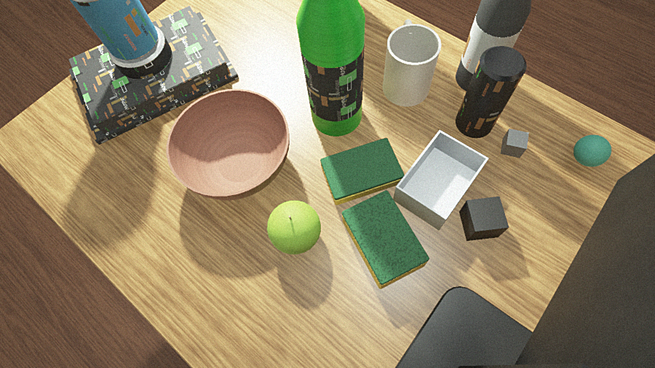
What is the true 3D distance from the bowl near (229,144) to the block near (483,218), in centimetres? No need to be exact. 36
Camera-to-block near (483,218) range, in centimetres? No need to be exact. 49
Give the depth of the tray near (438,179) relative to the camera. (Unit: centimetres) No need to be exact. 56
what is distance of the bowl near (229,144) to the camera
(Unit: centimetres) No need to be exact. 60
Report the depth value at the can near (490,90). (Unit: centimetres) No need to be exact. 48
